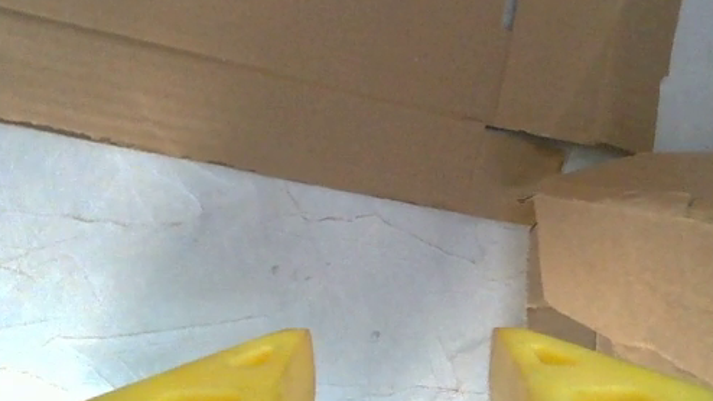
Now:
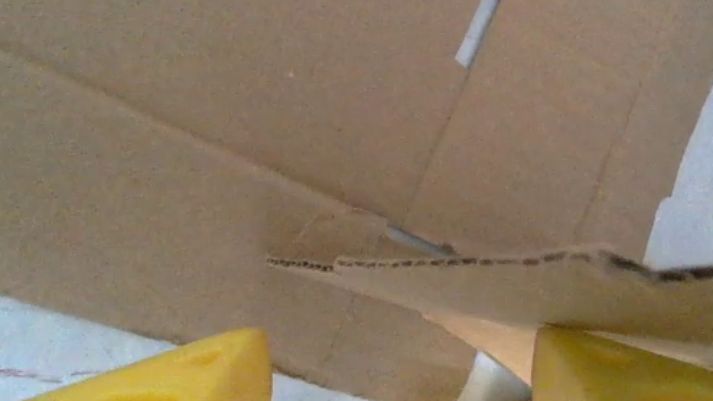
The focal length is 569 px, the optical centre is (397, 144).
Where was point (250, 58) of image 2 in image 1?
[395, 57]
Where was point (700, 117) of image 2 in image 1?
[685, 16]
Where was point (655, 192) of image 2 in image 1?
[654, 75]
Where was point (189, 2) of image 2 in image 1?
[362, 39]
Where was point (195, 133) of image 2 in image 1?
[379, 98]
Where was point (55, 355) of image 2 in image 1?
[345, 210]
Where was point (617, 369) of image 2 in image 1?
on the gripper
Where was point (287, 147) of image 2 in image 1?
[423, 95]
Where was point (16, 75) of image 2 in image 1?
[303, 91]
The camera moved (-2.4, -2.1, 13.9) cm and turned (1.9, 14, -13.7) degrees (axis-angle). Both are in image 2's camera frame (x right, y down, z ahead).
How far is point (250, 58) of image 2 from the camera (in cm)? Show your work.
In image 1: (395, 57)
Lens distortion: small
With the camera's turn undone = (395, 57) rotated by (-1.9, -14, 13.7) degrees = (274, 59)
Parallax in x = 274 − 250 = 24 px
Pixels from centre = 274 − 397 = -123 px
Depth = (focal length × move right − pixels from centre × move ahead) / parallax = (569 × (-2.4) − (-123) × 13.9) / 24 = (-1365.6 − (-1709.7)) / 24 = 344.1 / 24 = 14.3 cm
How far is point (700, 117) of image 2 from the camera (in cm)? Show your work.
In image 1: (685, 16)
Lens distortion: small
With the camera's turn undone = (685, 16) rotated by (-1.9, -14, 13.7) degrees = (544, 95)
Parallax in x = 544 − 700 = -156 px
Pixels from centre = 544 − 397 = 147 px
Depth = (focal length × move right − pixels from centre × move ahead) / parallax = (569 × (-2.4) − 147 × 13.9) / (-156) = (-1365.6 − 2043.3) / (-156) = -3408.9 / (-156) = 21.9 cm
